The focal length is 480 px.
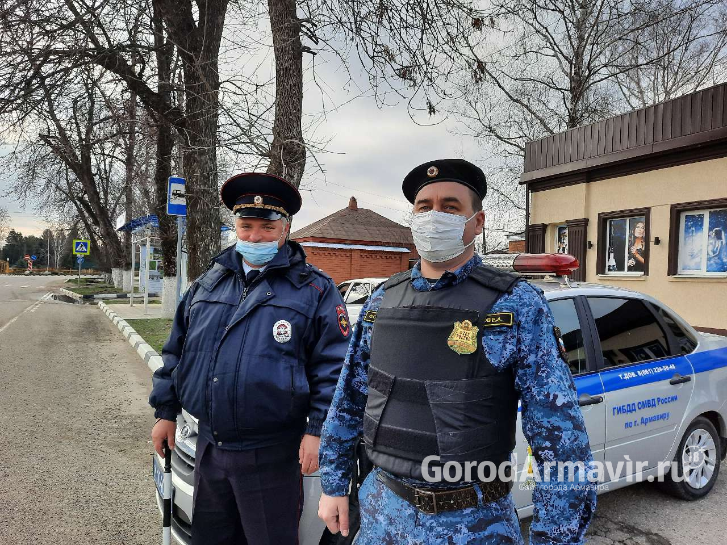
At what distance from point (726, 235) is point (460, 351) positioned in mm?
10108

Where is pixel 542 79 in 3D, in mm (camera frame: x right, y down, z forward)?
(7453, -8044, 19828)

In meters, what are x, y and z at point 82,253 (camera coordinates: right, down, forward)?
(-16.25, -1.10, 27.58)

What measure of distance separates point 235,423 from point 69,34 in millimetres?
6402

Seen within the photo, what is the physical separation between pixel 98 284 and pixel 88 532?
38363mm

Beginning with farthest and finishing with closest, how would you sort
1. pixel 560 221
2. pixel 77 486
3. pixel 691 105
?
1. pixel 560 221
2. pixel 691 105
3. pixel 77 486

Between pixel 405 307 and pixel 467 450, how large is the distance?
498 mm

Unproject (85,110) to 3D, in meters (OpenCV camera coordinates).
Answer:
(-5.13, -2.98, 8.80)

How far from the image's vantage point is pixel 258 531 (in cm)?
206

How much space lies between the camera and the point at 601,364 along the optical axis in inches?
125

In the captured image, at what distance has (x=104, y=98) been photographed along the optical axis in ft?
24.4

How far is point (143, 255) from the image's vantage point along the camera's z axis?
78.0ft

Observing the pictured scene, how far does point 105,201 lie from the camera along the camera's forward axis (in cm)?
2778

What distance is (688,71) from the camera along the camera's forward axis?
17953 mm

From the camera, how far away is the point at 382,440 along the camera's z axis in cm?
155

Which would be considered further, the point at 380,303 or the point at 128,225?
the point at 128,225

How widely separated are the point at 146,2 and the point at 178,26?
2.13 ft

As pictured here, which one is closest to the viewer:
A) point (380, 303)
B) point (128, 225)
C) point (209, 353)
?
point (380, 303)

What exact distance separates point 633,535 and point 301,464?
98.4 inches

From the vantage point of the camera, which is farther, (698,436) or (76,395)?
(76,395)

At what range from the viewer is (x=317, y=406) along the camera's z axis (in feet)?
6.97

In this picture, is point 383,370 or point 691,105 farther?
point 691,105

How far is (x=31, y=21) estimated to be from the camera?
5.62m
